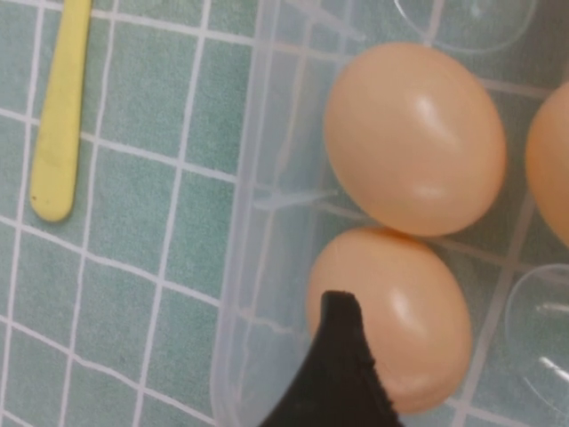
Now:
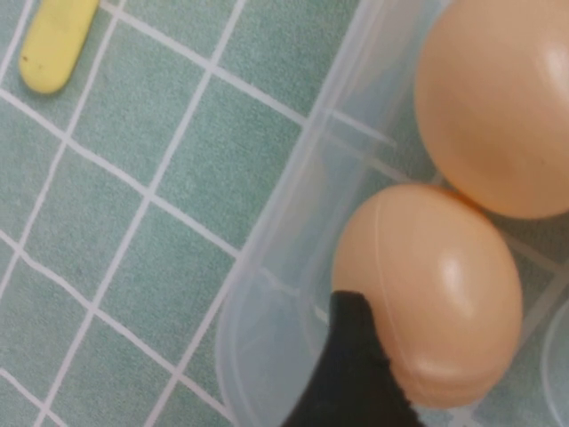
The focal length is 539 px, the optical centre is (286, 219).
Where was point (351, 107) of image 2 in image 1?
[298, 167]
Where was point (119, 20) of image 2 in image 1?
[99, 146]
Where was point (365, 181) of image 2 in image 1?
[327, 225]
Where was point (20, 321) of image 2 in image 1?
[87, 414]
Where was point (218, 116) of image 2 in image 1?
[196, 202]
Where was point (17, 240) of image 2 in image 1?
[67, 346]
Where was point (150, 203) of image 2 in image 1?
[163, 288]
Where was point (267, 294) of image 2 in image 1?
[276, 340]
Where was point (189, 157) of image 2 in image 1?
[183, 242]
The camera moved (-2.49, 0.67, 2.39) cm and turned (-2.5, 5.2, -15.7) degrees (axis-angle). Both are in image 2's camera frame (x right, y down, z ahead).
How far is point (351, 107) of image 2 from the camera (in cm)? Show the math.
Same point in image 1: (298, 167)
Lens distortion: small
With the camera's turn undone = (298, 167) rotated by (2.5, -5.2, 15.7) degrees = (267, 142)
Parallax in x = 267 − 351 = -84 px
Pixels from centre = 267 − 286 = -19 px
Depth = (focal length × move right − pixels from centre × move ahead) ÷ parallax = (539 × (-2.49) − (-19) × 2.39) ÷ (-84) = (-1342.11 − (-45.41)) ÷ (-84) = -1296.7 ÷ (-84) = 15.4 cm
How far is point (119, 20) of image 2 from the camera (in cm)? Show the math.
Same point in image 1: (99, 146)
Lens distortion: small
With the camera's turn undone = (99, 146) rotated by (2.5, -5.2, 15.7) degrees = (73, 62)
Parallax in x = 73 − 119 = -46 px
Pixels from centre = 73 − 286 = -213 px
Depth = (focal length × move right − pixels from centre × move ahead) ÷ parallax = (539 × (-2.49) − (-213) × 2.39) ÷ (-46) = (-1342.11 − (-509.07)) ÷ (-46) = -833.04 ÷ (-46) = 18.1 cm
